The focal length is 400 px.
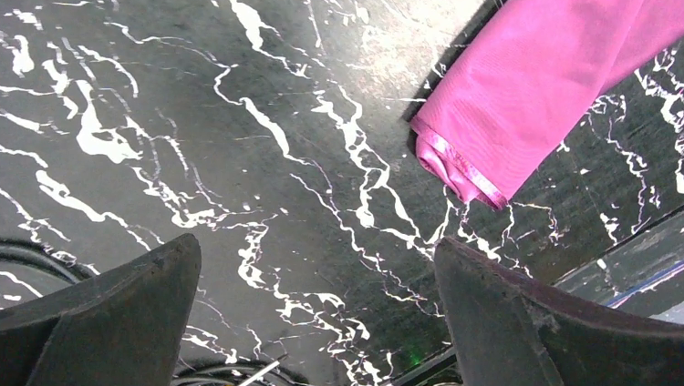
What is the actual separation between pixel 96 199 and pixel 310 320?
205 millimetres

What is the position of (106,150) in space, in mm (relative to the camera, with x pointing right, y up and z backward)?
(-159, 29, -256)

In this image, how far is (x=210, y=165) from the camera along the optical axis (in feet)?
0.90

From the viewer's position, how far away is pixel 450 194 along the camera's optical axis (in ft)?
1.03

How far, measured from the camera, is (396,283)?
1.157ft

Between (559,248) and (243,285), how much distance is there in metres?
0.28

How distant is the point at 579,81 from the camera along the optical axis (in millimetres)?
259

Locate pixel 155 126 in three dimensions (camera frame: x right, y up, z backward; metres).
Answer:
(-0.123, 0.044, -0.254)

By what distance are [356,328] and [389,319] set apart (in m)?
0.03

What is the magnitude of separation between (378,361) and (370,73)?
0.29 m

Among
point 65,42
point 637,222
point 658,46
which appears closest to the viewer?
point 65,42

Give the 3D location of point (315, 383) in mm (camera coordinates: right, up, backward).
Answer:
(-28, -198, -406)

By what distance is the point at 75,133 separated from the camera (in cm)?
24.7

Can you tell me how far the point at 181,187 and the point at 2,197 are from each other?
123 millimetres

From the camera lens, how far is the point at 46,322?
6.5 centimetres

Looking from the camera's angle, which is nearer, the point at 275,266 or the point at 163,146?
the point at 163,146

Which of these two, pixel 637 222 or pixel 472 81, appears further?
pixel 637 222

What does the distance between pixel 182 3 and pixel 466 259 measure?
0.689 ft

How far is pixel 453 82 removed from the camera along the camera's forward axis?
0.25 metres

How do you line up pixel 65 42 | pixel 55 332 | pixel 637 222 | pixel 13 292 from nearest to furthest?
pixel 55 332
pixel 65 42
pixel 13 292
pixel 637 222

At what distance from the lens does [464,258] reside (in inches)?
4.72

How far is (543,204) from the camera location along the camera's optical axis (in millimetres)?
334

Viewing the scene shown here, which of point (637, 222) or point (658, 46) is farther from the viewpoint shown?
point (637, 222)
